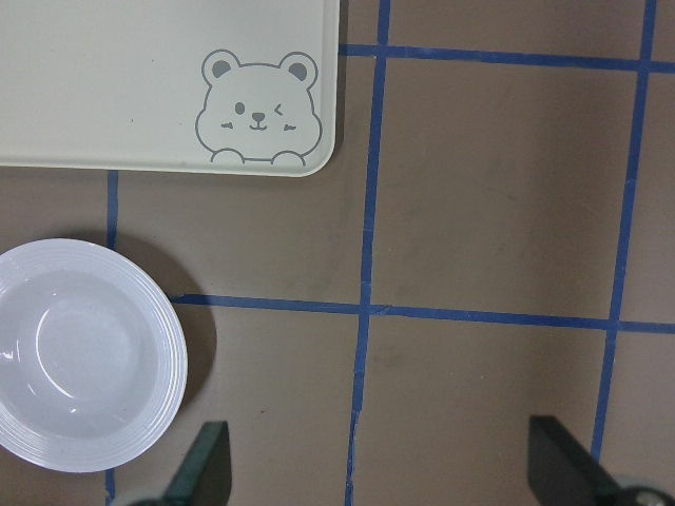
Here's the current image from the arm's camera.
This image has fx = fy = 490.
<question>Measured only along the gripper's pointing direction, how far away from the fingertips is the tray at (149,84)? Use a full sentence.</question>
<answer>Along where the gripper points, the separation between its tips and the tray at (149,84) is 30.6 cm.</answer>
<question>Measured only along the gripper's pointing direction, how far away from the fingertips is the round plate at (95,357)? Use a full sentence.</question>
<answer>Along where the gripper points, the separation between its tips and the round plate at (95,357) is 30.6 cm.</answer>
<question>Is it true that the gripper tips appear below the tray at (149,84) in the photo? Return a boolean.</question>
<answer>True.</answer>
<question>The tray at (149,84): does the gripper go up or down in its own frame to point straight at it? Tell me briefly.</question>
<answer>Move the gripper up.</answer>
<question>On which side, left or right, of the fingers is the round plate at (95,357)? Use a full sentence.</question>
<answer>Relative to my fingers, the round plate at (95,357) is on my left.</answer>
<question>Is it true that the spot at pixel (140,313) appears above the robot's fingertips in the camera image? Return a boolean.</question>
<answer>True.</answer>
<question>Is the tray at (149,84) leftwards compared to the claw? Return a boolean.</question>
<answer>true</answer>
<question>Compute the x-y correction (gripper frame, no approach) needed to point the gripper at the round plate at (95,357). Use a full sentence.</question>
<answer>The gripper should go 24.9 cm to the left and 7.8 cm down.</answer>
